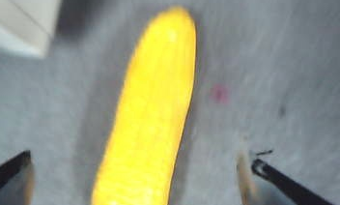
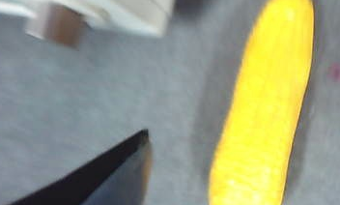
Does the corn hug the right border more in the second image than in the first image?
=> yes
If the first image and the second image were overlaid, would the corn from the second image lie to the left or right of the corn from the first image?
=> right
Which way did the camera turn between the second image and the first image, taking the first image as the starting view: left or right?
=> left
